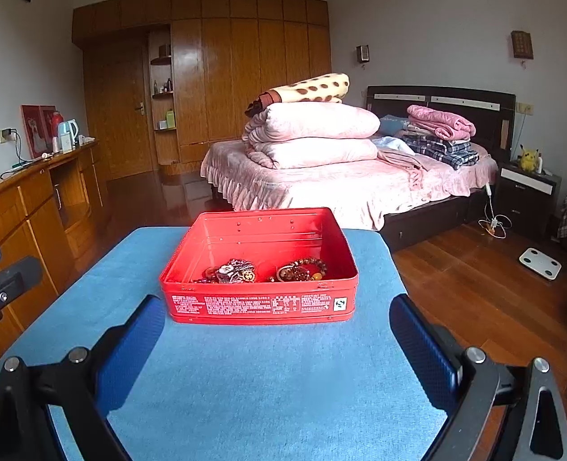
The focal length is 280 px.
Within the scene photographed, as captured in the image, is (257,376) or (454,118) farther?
(454,118)

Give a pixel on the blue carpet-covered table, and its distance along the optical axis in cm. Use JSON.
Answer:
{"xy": [268, 399], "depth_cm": 23.9}

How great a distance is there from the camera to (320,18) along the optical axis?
3188 millimetres

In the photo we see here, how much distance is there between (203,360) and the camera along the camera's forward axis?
284mm

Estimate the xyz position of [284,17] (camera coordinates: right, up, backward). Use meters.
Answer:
(0.034, 2.969, -3.008)

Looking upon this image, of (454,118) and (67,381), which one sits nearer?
(67,381)

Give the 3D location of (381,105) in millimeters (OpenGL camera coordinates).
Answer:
(1178, 1469, -2887)

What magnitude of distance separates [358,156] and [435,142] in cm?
62.2

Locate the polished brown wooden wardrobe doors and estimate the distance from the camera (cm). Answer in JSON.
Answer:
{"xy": [232, 76], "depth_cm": 313.2}

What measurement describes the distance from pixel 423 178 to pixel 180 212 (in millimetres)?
1893

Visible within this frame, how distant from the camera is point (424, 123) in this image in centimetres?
157.4

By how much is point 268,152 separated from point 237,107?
2431 millimetres

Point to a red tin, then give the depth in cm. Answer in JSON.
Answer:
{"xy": [259, 309], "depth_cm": 32.7}

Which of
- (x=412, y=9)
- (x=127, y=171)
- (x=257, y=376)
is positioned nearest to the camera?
(x=257, y=376)

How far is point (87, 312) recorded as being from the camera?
34.1 centimetres

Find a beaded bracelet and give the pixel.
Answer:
[303, 271]

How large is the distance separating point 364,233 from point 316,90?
0.964 meters

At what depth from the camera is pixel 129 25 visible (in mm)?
2278

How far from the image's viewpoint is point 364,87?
3115 millimetres

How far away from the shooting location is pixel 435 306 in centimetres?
104.1

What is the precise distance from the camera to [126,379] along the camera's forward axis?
7.0 cm
